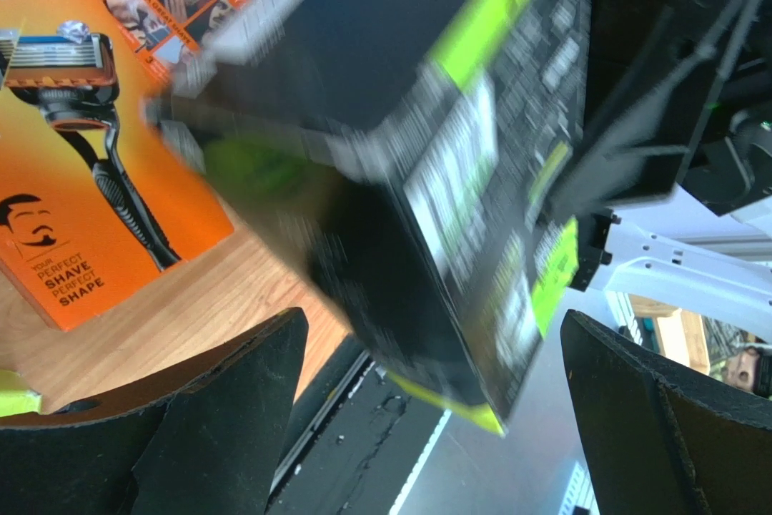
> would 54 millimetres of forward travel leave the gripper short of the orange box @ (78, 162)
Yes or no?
Yes
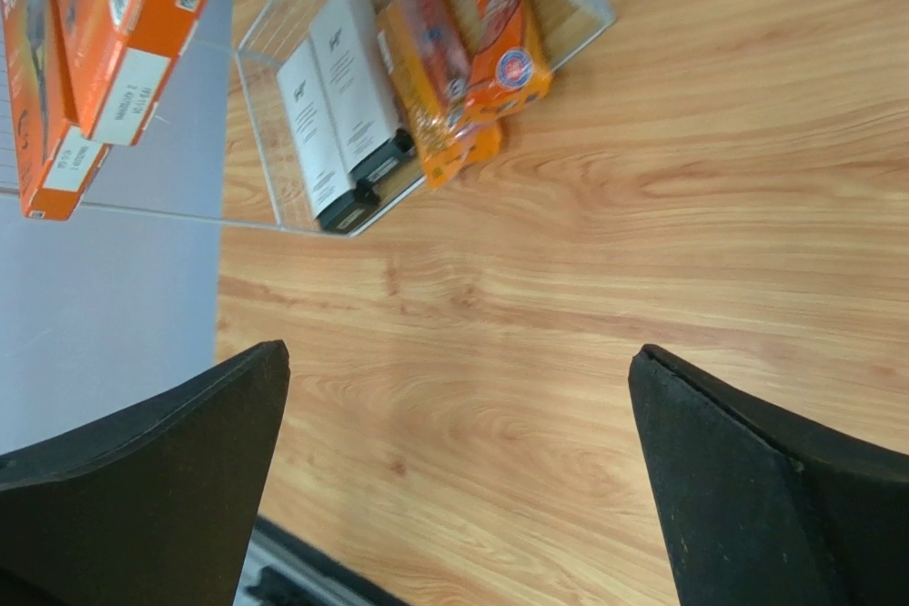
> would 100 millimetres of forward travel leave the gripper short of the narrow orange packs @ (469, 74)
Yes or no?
Yes
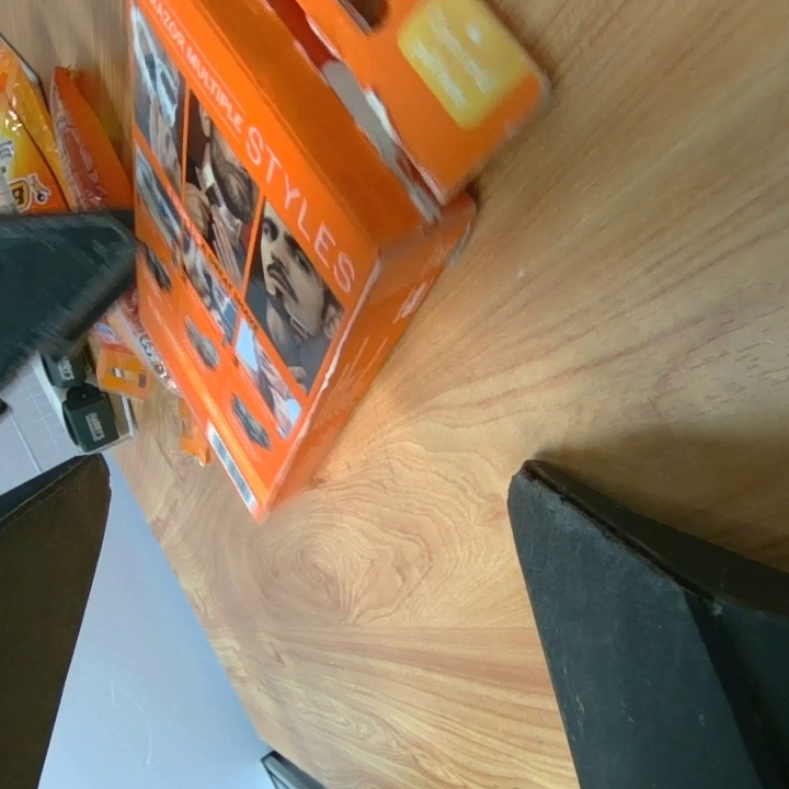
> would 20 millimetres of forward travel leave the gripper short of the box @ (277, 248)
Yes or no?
Yes
